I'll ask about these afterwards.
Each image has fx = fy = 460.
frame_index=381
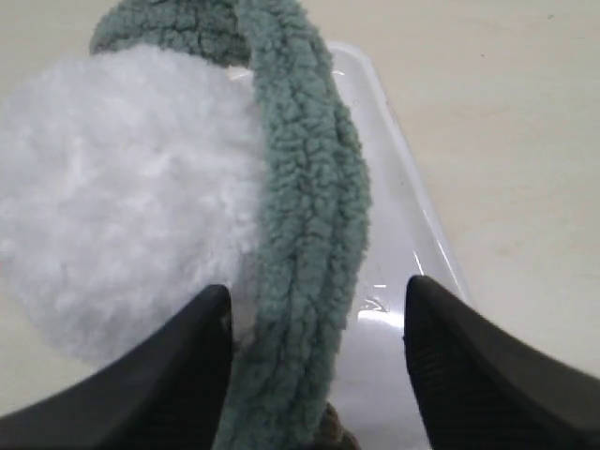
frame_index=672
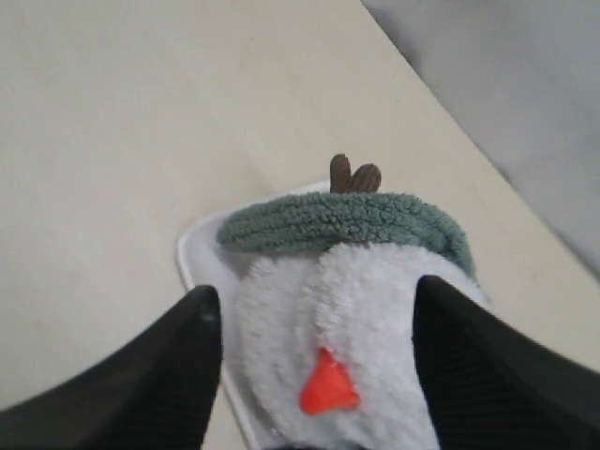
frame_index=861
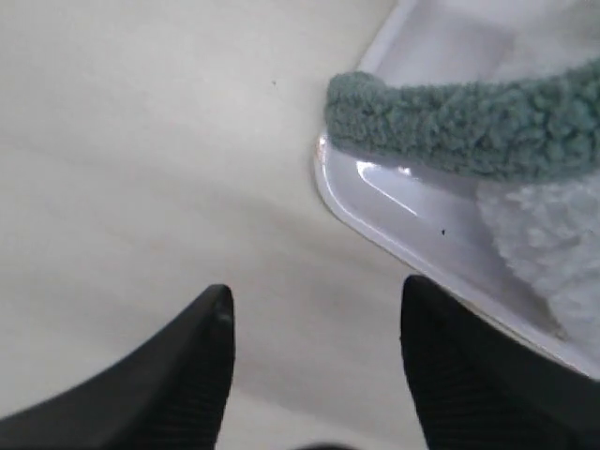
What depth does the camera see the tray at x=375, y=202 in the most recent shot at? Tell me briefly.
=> Around 21 cm.
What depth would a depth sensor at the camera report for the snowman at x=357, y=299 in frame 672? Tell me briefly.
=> It's roughly 22 cm from the lens.
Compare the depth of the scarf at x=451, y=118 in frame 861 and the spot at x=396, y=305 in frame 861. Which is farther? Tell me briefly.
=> It would be the spot at x=396, y=305 in frame 861.
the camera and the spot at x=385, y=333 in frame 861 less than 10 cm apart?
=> no
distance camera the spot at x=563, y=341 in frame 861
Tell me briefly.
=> 22 cm or so.
